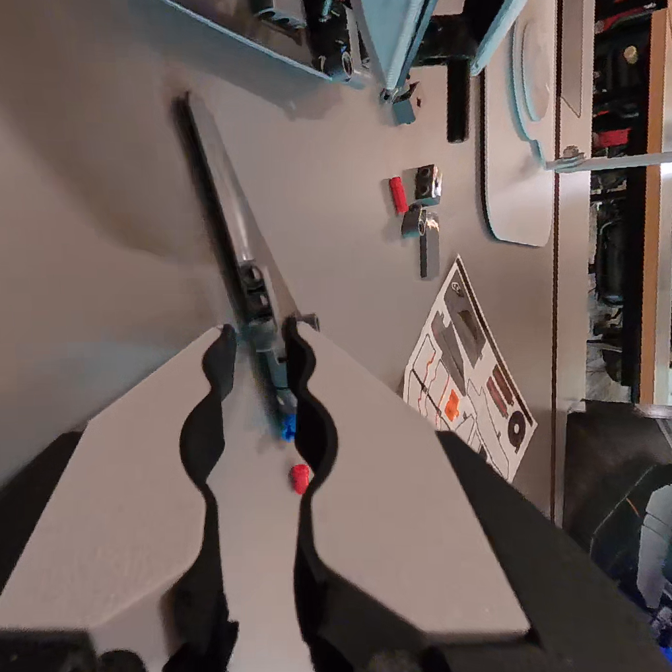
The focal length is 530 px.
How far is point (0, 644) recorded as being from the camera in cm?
5.4

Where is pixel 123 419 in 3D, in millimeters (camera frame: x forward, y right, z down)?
(91, -39, 15)

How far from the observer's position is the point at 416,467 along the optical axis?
0.088m

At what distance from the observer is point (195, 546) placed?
68 mm

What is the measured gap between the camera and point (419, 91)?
0.827 ft

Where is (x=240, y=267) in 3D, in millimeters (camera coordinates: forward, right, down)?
(154, -29, -19)

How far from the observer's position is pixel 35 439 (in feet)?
0.341

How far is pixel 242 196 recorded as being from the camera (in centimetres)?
15.7

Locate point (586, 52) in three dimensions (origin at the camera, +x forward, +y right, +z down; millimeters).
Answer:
(616, 246, -285)

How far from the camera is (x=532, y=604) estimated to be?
68 mm

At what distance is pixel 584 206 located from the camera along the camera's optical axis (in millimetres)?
637

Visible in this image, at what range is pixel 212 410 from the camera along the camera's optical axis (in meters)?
0.099
